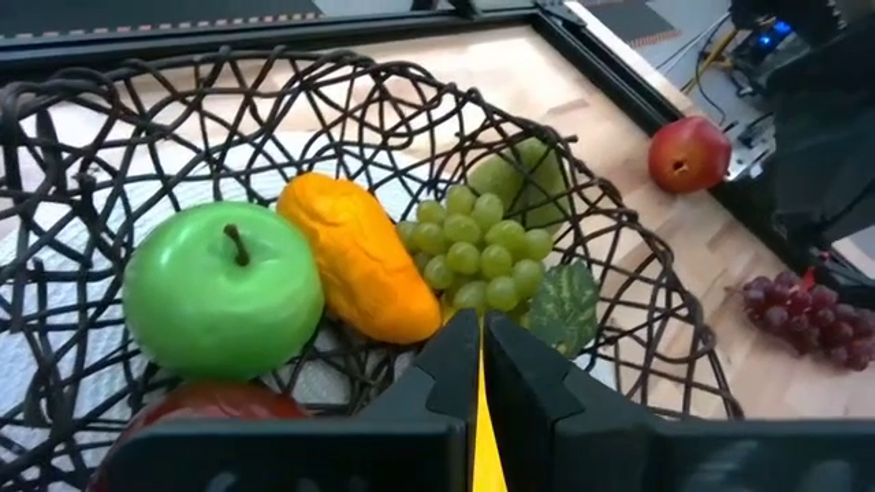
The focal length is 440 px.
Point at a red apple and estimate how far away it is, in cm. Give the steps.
Pixel: (691, 148)
Edges: (689, 116), (689, 192)
Size in the image = 192 - 116 = 76 px
Physical size ≈ 7.7 cm
Depth = focal length · physical size / size in the image = 440 · 7.7 / 76 = 44.6 cm
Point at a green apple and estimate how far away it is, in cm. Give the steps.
Pixel: (223, 299)
Edges: (223, 202), (223, 377)
Size in the image = 377 - 202 = 175 px
Physical size ≈ 7.4 cm
Depth = focal length · physical size / size in the image = 440 · 7.4 / 175 = 18.6 cm
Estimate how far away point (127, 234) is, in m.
0.211
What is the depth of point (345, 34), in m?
0.418
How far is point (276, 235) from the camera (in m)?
0.198
